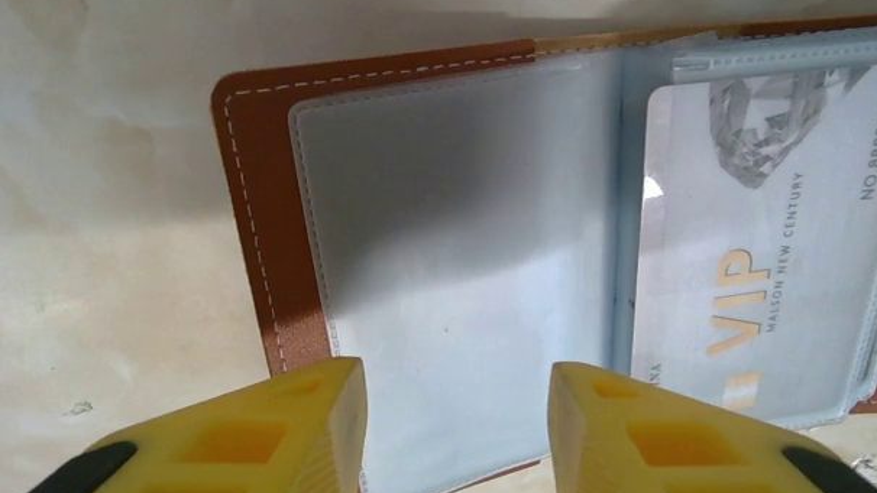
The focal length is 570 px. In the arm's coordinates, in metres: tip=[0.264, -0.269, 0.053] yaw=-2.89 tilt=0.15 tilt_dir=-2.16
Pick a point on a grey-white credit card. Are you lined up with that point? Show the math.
Grey-white credit card: at (773, 185)
Where the gripper would land: (447, 316)
Gap right in the picture ≈ 0.065 m
Gap up in the picture ≈ 0.025 m
Picture right, in the arm's axes = (cos(yaw), sin(yaw)) = (cos(-2.89), sin(-2.89)) = (-0.969, -0.249)
Picture up, in the arm's axes = (-sin(yaw), cos(yaw)) = (0.249, -0.969)
Move = gap right × picture right + gap up × picture up = 0.065 × (-0.969, -0.249) + 0.025 × (0.249, -0.969) = (-0.057, -0.040) m
New position = tip + move = (0.264, -0.269) + (-0.057, -0.040) = (0.207, -0.309) m
Distance to move = √((-0.057)² + (-0.040)²) = 0.070 m
Lined up (within 0.02 m)? 0.070 ≥ 0.02, so no
